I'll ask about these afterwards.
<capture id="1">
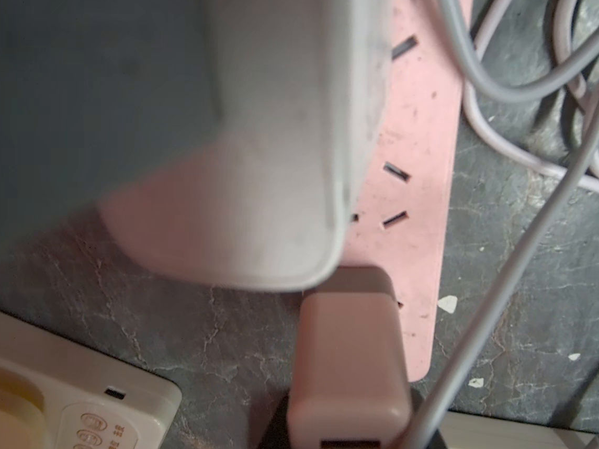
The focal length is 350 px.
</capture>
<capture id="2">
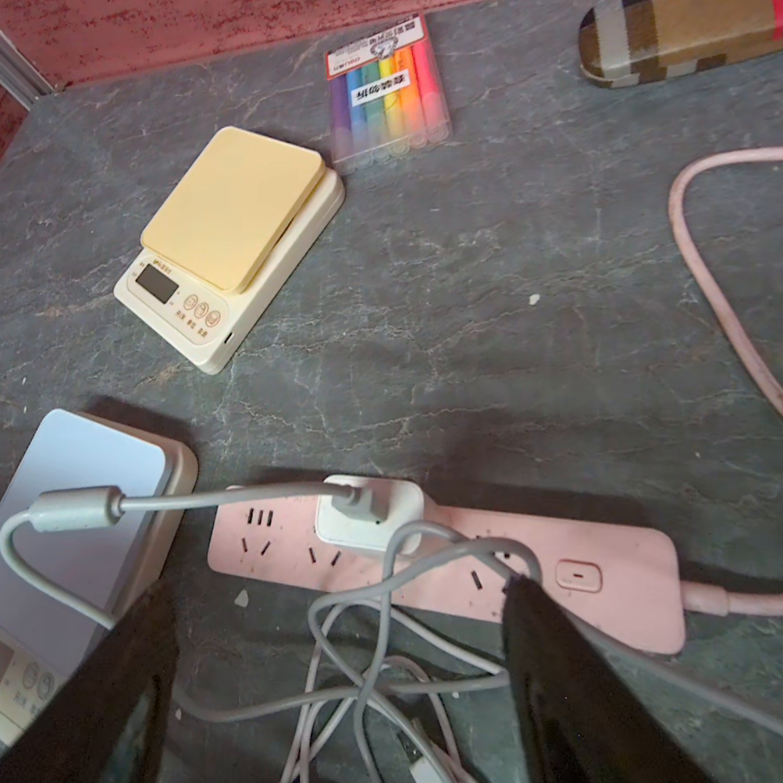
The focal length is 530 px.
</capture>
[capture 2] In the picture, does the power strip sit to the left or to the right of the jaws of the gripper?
Right.
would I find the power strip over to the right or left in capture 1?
Right.
